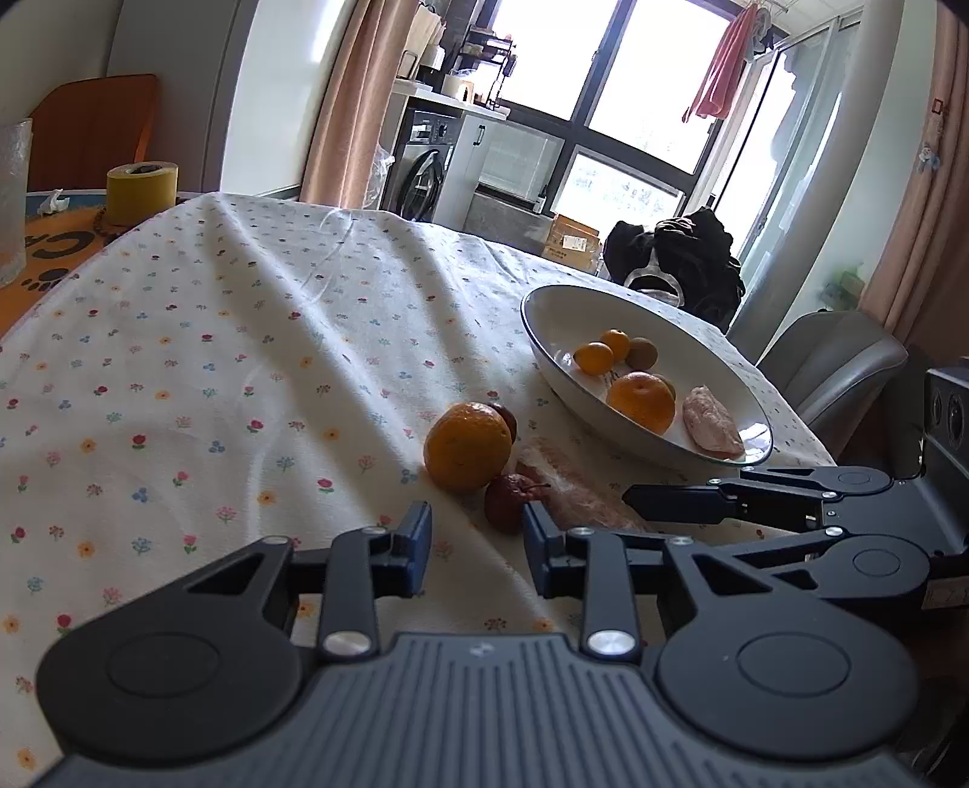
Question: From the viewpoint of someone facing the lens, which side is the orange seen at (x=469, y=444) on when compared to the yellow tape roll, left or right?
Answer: left

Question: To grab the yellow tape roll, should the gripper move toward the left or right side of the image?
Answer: left

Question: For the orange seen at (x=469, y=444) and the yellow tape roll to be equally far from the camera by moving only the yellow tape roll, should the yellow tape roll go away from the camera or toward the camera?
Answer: toward the camera

